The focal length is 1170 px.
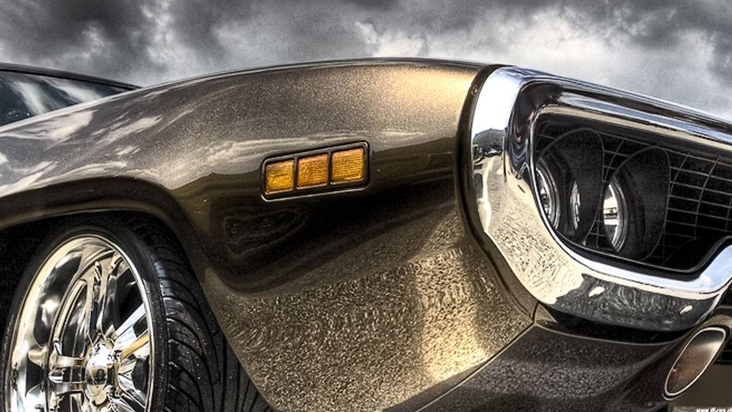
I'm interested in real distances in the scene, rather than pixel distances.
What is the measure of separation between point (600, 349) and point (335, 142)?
0.61 m

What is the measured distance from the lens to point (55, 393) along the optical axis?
275 centimetres

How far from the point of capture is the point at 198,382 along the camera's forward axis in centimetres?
235

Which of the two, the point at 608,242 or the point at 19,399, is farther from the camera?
the point at 19,399

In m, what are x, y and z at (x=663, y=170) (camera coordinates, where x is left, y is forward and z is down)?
(-0.59, 2.38, -0.07)

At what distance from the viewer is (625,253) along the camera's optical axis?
2.36 metres

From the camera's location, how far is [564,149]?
2312 mm

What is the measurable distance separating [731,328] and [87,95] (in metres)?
2.41

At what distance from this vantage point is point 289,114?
2279 mm

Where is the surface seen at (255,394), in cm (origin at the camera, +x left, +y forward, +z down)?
(23, 242, 39)

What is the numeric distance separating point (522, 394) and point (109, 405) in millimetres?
974

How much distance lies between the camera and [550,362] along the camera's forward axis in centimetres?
212

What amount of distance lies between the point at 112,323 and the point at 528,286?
1.10m

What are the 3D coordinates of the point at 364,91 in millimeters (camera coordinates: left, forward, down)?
(3, 2218, -216)

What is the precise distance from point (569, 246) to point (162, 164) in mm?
871

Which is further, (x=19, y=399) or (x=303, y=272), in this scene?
(x=19, y=399)

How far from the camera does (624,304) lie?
2105mm

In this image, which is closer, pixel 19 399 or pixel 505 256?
pixel 505 256

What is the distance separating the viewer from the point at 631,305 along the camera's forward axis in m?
2.12

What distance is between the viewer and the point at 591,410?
2307 mm

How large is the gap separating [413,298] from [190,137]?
0.63 m
